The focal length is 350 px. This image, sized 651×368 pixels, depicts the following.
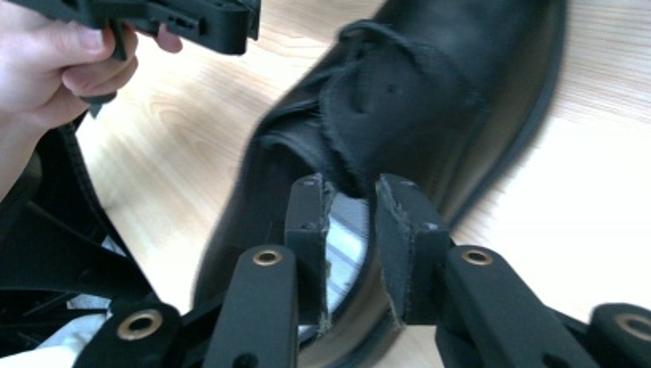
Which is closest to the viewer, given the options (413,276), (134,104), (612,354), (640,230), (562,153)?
(612,354)

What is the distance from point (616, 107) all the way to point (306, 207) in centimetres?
17.4

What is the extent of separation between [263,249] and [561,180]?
16.2cm

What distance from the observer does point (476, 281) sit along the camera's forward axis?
0.06m

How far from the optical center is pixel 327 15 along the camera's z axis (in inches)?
11.45

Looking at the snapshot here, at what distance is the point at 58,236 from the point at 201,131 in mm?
217

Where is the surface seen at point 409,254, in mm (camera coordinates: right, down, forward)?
(18, 15, 74)

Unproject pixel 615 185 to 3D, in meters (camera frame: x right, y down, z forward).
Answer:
(0.134, 0.001, 0.159)

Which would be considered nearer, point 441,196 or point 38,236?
point 441,196

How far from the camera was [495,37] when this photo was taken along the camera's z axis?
0.523 feet

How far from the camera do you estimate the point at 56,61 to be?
176 millimetres

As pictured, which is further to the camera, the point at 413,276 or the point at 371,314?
the point at 371,314

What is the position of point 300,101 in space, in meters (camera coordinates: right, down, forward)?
(-0.010, -0.034, 0.142)

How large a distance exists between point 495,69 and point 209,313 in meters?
0.16

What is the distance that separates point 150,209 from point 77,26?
21.2 cm

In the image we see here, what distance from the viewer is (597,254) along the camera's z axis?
6.10 inches

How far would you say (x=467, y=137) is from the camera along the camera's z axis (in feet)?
0.52

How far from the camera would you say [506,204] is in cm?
18.0

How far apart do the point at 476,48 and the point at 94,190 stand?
1.399ft

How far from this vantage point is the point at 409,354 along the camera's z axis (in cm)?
18.3

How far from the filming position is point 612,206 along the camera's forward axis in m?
0.16

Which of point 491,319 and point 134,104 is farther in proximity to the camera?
point 134,104

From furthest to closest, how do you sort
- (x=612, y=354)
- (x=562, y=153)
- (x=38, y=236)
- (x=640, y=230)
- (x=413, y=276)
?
(x=38, y=236)
(x=562, y=153)
(x=640, y=230)
(x=413, y=276)
(x=612, y=354)
